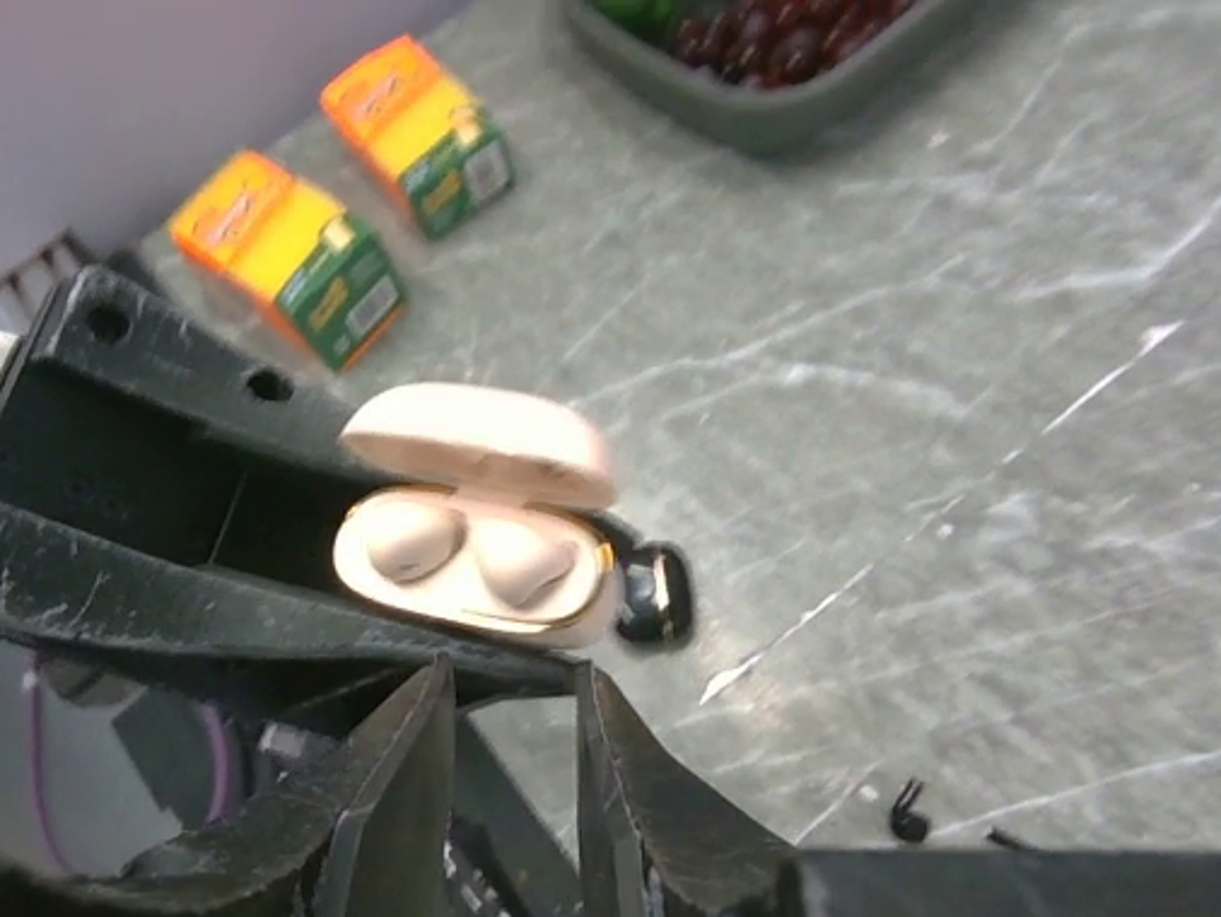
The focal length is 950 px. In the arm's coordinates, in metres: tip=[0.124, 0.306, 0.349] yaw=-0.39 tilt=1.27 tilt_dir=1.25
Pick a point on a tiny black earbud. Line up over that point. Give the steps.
Tiny black earbud: at (657, 577)
Spot straight below the gripper: (685, 871)
Gap right in the image ≈ -0.006 m
Gap up in the image ≈ 0.143 m
Image right, in the arm's axes = (cos(yaw), sin(yaw)) = (cos(-0.39), sin(-0.39)) = (0.925, -0.380)
Image up, in the arm's axes = (-sin(yaw), cos(yaw)) = (0.380, 0.925)
Move = gap right × image right + gap up × image up = -0.006 × (0.925, -0.380) + 0.143 × (0.380, 0.925) = (0.049, 0.135) m
Target = tip + move = (0.124, 0.306) + (0.049, 0.135) = (0.173, 0.441) m
Length of the move = √(0.049² + 0.135²) = 0.144 m
Lined up already (within 0.02 m)? 0.144 ≥ 0.02, so no
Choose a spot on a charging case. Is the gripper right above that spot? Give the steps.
Charging case: at (491, 457)
Spot straight below the gripper: (685, 871)
Gap right in the image ≈ -0.004 m
Gap up in the image ≈ 0.042 m
Image right, in the arm's axes = (cos(yaw), sin(yaw)) = (cos(-0.39), sin(-0.39)) = (0.925, -0.380)
Image up, in the arm's axes = (-sin(yaw), cos(yaw)) = (0.380, 0.925)
Move = gap right × image right + gap up × image up = -0.004 × (0.925, -0.380) + 0.042 × (0.380, 0.925) = (0.012, 0.040) m
Target = tip + move = (0.124, 0.306) + (0.012, 0.040) = (0.136, 0.346) m
Length of the move = √(0.012² + 0.040²) = 0.042 m
Lined up (within 0.02 m)? 0.042 ≥ 0.02, so no
